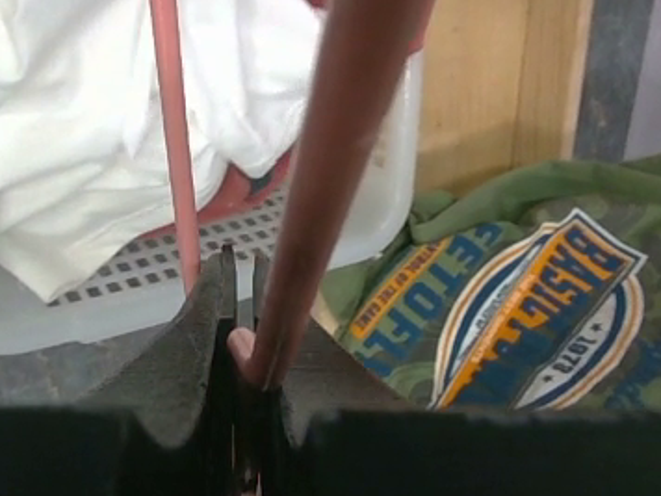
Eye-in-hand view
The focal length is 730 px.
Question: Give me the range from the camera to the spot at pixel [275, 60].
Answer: 31.7 cm

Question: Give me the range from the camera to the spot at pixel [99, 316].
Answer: 34.2 cm

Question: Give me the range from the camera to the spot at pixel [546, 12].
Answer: 56.6 cm

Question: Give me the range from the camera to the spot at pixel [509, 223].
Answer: 49.6 cm

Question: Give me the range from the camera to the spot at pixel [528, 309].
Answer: 51.5 cm

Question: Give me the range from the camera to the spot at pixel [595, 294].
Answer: 50.8 cm

